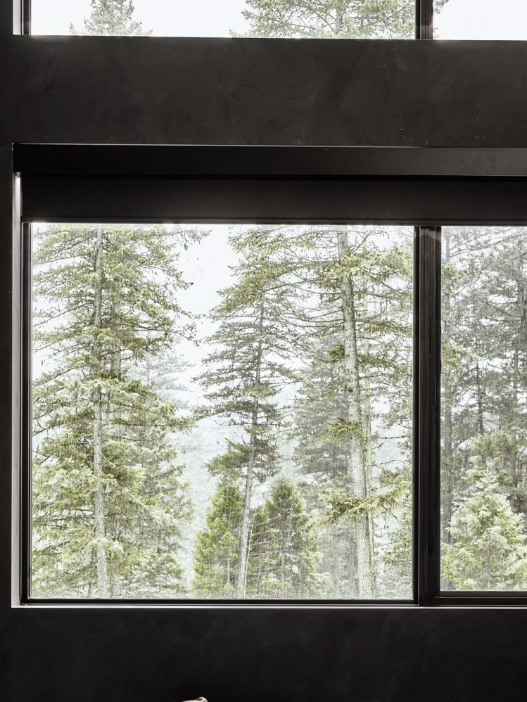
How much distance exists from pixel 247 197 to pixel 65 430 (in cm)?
99

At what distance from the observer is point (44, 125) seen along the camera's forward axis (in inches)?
149

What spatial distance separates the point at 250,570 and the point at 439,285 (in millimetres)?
1155

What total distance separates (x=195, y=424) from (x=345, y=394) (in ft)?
1.70

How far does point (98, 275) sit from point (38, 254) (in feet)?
0.69

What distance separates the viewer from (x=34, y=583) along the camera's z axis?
3799 millimetres

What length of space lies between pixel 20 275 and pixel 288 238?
907 millimetres

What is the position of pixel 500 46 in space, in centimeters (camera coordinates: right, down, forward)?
(78, -100, 374)

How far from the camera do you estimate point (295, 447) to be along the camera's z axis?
3.82 metres

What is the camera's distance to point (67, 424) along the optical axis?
3840 millimetres

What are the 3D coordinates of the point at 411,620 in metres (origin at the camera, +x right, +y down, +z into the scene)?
(0.48, 0.87, 3.60)

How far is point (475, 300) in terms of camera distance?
12.6 feet

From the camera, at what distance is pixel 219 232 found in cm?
388

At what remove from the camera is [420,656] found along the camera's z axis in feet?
11.8

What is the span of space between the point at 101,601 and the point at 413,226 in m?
1.64

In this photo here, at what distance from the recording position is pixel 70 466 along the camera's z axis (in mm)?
3831

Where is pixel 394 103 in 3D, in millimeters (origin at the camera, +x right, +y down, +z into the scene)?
(433, -810, 3740)

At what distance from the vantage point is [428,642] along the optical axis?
11.8ft
